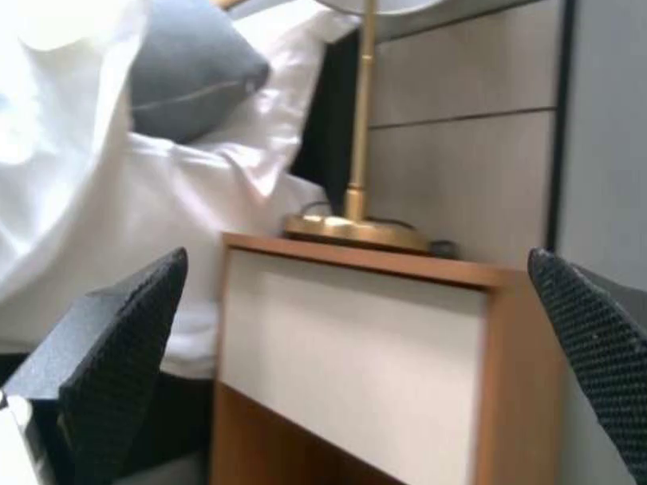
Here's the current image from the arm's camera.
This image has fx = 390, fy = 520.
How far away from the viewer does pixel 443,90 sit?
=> about 0.650 metres
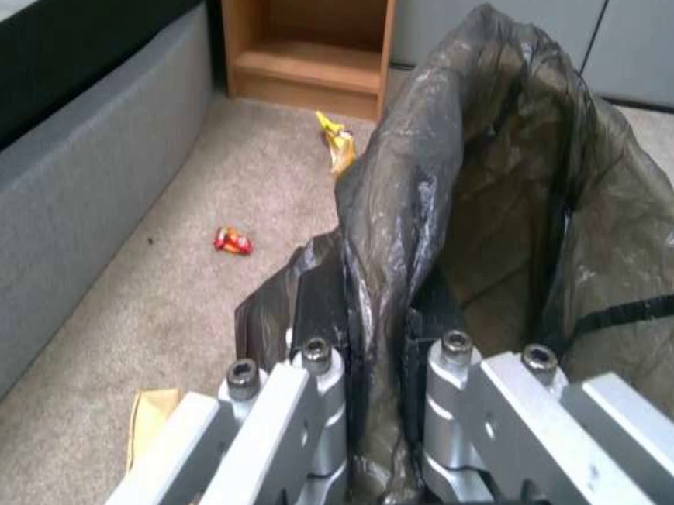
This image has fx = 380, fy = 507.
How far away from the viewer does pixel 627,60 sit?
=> about 0.967 metres
